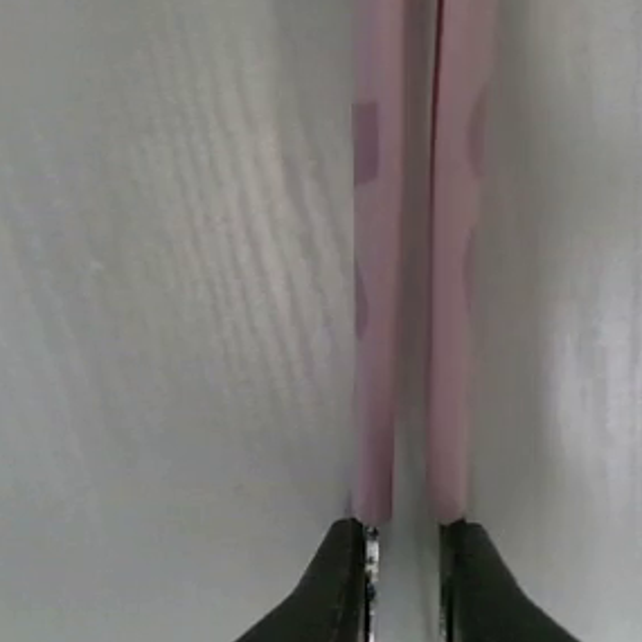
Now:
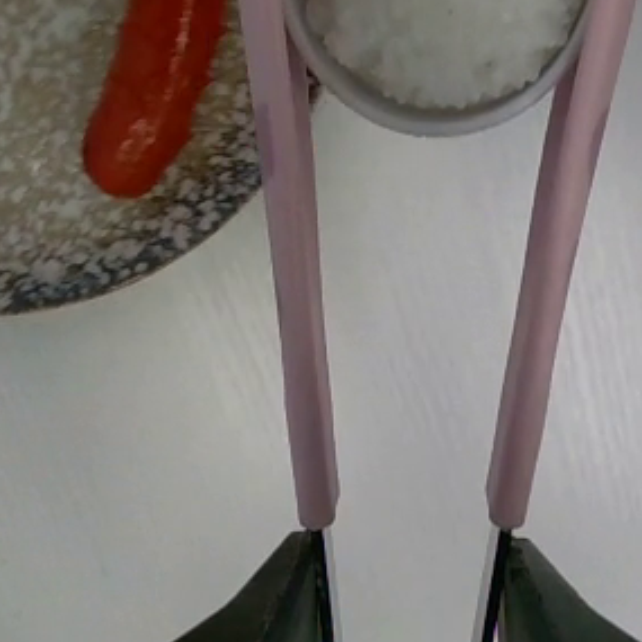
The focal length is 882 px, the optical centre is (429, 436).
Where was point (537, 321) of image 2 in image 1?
moved
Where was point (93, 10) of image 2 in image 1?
out of view
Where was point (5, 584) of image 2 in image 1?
out of view
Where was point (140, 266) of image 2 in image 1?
out of view
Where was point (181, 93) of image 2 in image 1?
out of view
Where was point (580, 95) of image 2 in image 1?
moved
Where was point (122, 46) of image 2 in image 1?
out of view
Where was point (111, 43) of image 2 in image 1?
out of view
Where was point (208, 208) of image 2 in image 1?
out of view
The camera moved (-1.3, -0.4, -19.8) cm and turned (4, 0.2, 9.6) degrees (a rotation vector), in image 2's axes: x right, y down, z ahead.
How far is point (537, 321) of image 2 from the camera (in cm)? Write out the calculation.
In image 1: it moved, so can't triangulate
Depth by eye ≈ 14.8 cm
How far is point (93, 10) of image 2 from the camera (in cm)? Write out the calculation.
In image 1: out of view, so can't triangulate
Depth by eye ≈ 27.1 cm
